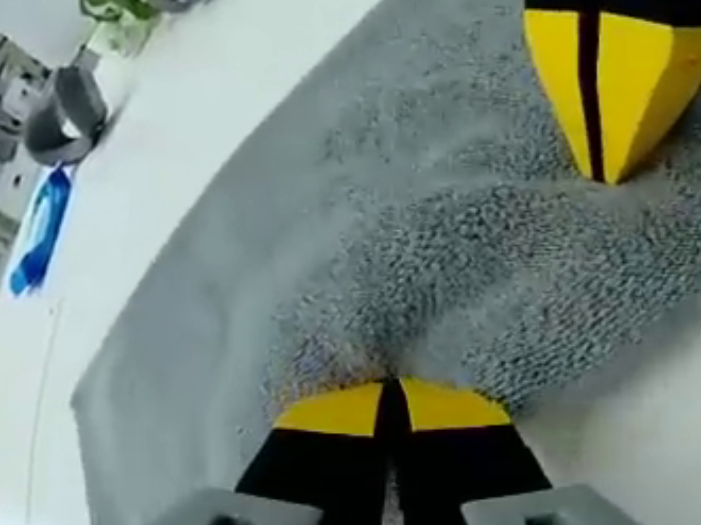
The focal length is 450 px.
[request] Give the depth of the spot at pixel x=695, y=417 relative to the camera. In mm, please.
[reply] Estimated at 79 millimetres.
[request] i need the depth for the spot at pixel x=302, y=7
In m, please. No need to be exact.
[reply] Somewhere near 0.28 metres.
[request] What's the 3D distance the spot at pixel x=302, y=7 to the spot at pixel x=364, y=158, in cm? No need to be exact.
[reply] They're about 18 centimetres apart.
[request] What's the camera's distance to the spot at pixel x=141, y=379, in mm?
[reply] Maybe 215 millimetres.
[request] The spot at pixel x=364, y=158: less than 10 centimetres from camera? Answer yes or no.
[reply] No.
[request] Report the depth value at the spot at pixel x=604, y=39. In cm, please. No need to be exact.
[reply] The camera is 8 centimetres from the spot at pixel x=604, y=39.
